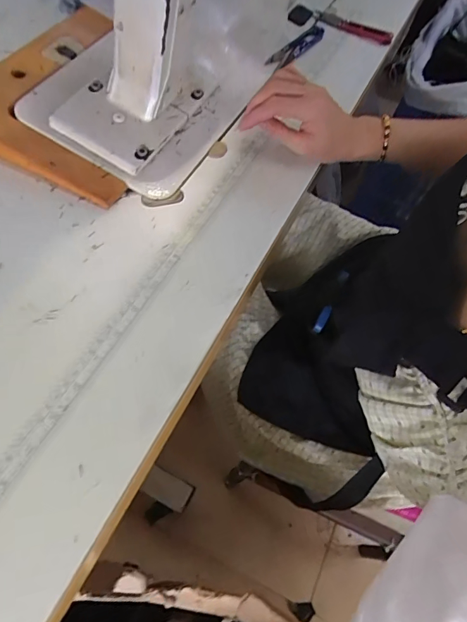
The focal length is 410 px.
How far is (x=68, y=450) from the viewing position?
0.288 meters

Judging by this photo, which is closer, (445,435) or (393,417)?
(445,435)

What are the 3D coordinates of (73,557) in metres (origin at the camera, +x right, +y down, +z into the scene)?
(-0.101, 0.155, 0.260)

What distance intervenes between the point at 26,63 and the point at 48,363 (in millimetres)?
330

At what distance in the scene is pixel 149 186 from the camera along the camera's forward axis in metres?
0.402

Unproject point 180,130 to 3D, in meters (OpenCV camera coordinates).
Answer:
(-0.056, -0.190, 0.436)

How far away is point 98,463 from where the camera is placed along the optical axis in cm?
28.5

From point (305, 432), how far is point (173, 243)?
29.3 cm

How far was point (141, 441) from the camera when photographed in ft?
0.970

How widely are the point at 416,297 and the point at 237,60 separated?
33.9 cm

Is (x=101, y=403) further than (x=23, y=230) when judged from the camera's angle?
No

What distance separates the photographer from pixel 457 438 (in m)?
0.226

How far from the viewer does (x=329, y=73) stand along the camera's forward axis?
1.704 feet

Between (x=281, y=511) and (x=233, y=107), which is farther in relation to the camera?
(x=281, y=511)

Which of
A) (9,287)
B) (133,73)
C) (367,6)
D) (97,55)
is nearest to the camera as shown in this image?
(9,287)

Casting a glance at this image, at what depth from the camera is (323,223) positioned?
617 mm

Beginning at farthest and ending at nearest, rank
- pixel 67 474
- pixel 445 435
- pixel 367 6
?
pixel 367 6 → pixel 67 474 → pixel 445 435

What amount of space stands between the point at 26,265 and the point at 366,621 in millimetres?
365

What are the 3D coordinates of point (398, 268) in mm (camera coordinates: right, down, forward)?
(159, -41, 399)

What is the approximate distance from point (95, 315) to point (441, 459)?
266mm

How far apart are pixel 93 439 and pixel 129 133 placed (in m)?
0.292

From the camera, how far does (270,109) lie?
1.334 ft

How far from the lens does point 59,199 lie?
38.8 centimetres
